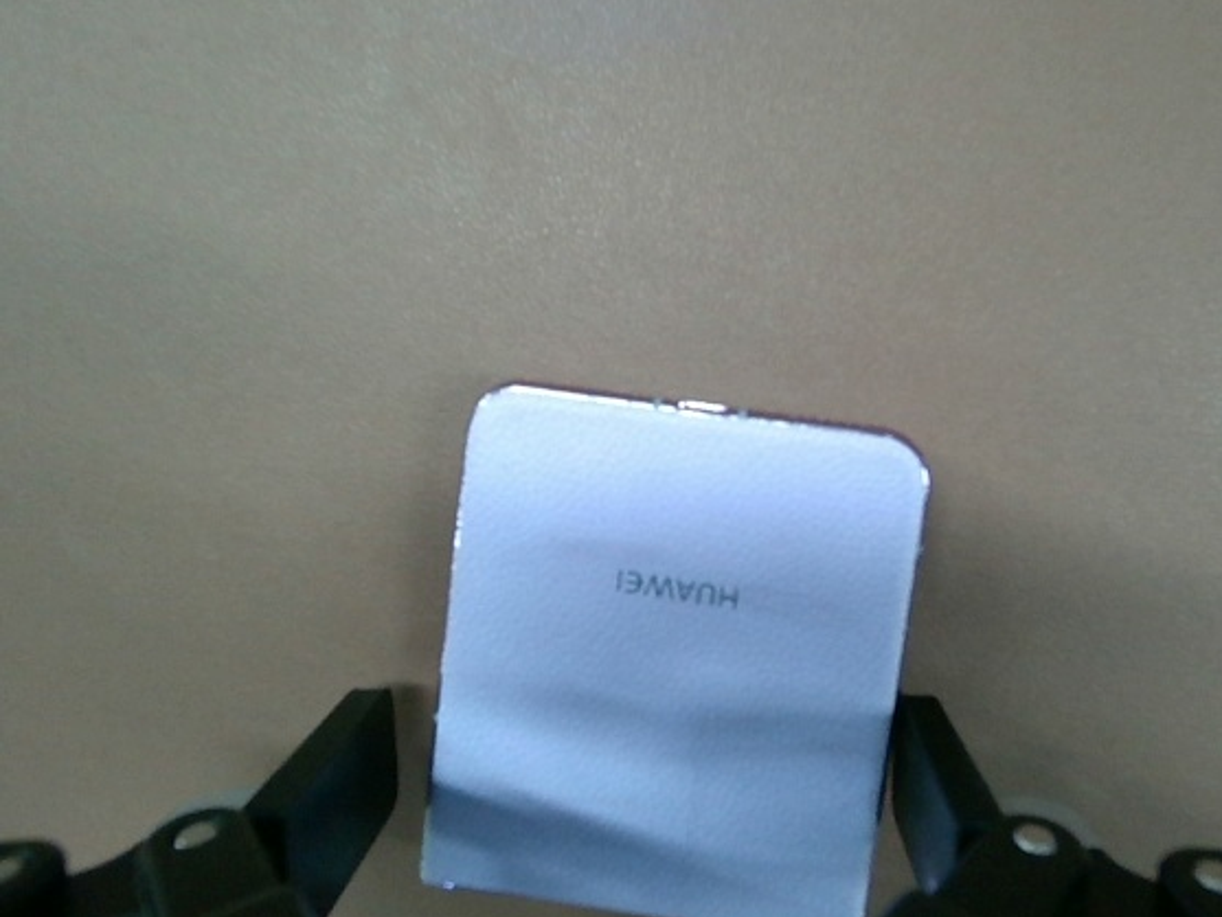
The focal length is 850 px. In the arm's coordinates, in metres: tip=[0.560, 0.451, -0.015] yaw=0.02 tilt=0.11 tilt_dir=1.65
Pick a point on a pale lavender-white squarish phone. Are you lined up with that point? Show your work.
Pale lavender-white squarish phone: at (672, 646)
Where the gripper would land: (651, 716)
Offset right in the image ≈ 0.005 m
Offset up in the image ≈ 0.022 m
Image right, in the arm's axes = (cos(yaw), sin(yaw)) = (cos(0.02), sin(0.02)) = (1.000, 0.020)
Image up, in the arm's axes = (-sin(yaw), cos(yaw)) = (-0.020, 1.000)
Move = offset right · image right + offset up · image up = 0.005 · (1.000, 0.020) + 0.022 · (-0.020, 1.000) = (0.005, 0.022) m
Target = tip + move = (0.560, 0.451) + (0.005, 0.022) = (0.565, 0.473) m
Length of the move = √(0.005² + 0.022²) = 0.023 m
Lined up (within 0.02 m)? 0.023 ≥ 0.02, so no
